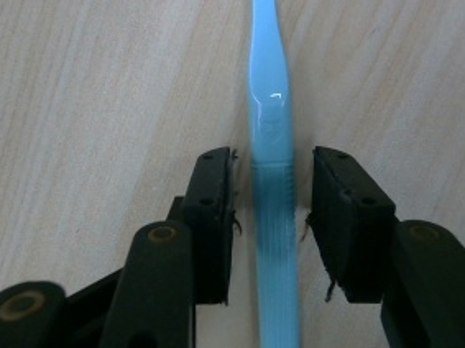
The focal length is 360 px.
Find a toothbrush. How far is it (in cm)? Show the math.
Location: (270, 99)
Endpoints: (252, 152), (292, 150)
Span in pixels = √((292 - 252)² + (152 - 150)²) = 40 px
Actual span ≈ 1.2 cm
Distance from the camera = focal length × actual span / span in pixels = 360 × 1.2 / 40 = 10.8 cm
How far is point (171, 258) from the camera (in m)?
0.061
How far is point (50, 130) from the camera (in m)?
0.109
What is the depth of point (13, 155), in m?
0.110
